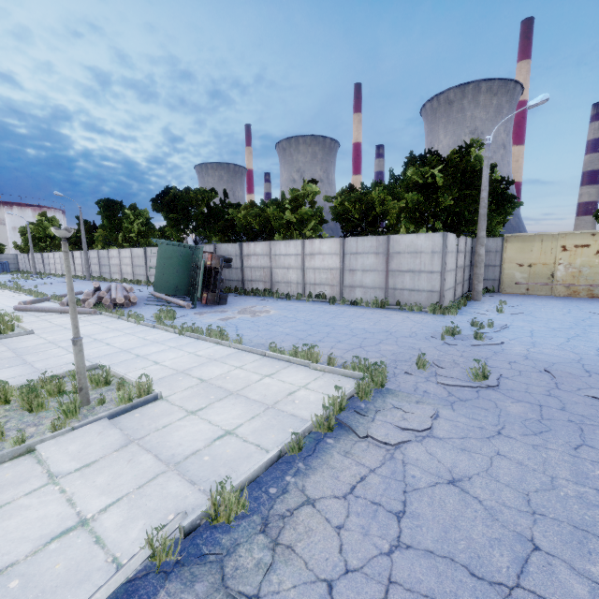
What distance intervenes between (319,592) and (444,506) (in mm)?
1674

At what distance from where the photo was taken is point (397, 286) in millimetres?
15844

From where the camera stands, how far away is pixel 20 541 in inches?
118

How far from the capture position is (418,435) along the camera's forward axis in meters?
4.65

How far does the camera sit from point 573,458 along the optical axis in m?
4.10

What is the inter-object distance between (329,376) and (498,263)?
18.8m

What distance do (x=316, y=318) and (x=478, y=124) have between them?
290 ft

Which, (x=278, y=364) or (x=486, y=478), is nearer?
(x=486, y=478)

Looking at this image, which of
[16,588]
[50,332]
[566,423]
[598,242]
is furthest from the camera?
[598,242]

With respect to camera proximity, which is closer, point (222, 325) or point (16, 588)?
point (16, 588)

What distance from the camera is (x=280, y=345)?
9344mm

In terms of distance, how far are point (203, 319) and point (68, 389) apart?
7020 millimetres

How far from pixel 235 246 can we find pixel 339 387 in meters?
19.0

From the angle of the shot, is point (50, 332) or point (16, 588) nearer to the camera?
point (16, 588)

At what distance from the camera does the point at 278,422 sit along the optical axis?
5.07 m

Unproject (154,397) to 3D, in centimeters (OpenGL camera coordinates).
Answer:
(-284, -192, -588)

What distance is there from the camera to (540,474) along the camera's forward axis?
381 cm

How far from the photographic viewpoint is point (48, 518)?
328cm

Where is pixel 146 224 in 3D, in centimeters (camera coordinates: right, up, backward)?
(-1844, 908, -3609)

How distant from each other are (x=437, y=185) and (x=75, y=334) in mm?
16851

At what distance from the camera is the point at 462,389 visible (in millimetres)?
6180

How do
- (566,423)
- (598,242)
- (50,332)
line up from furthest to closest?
(598,242) → (50,332) → (566,423)

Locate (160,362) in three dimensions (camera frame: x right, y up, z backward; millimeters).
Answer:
(-3720, -1691, -8016)
